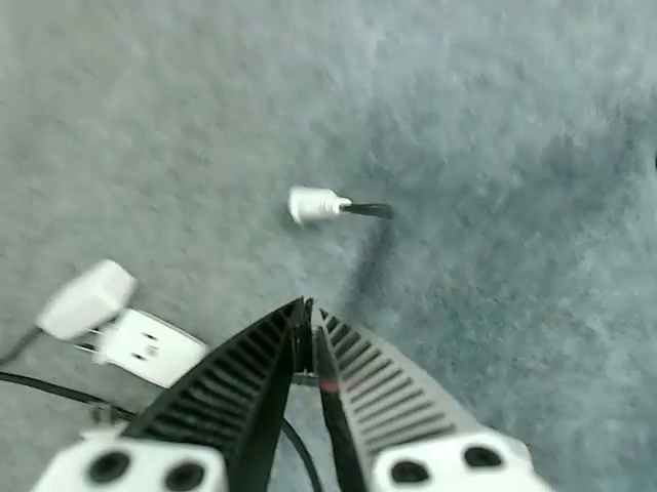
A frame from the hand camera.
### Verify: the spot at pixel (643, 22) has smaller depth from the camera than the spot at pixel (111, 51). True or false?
true

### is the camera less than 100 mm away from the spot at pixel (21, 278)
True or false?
false

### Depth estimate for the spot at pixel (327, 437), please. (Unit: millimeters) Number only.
250

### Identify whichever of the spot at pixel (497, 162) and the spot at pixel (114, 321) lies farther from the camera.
spot at pixel (114, 321)

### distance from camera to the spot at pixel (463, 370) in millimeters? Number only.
231

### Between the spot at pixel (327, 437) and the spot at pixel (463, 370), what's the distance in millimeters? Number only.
81

